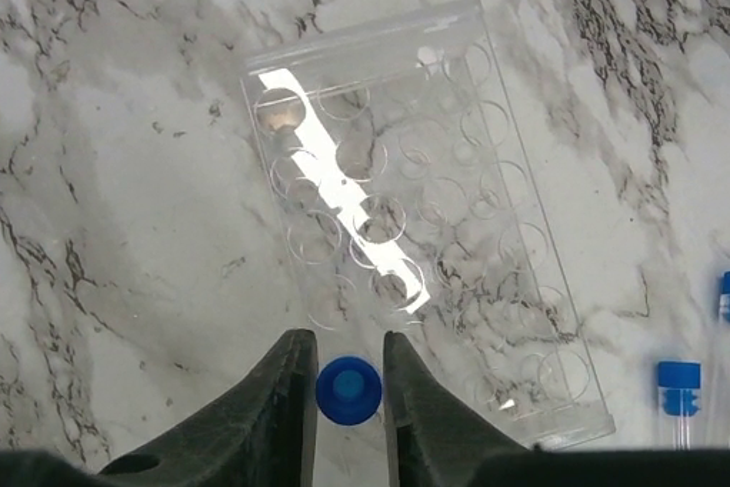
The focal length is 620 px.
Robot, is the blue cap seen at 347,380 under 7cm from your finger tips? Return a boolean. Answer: True
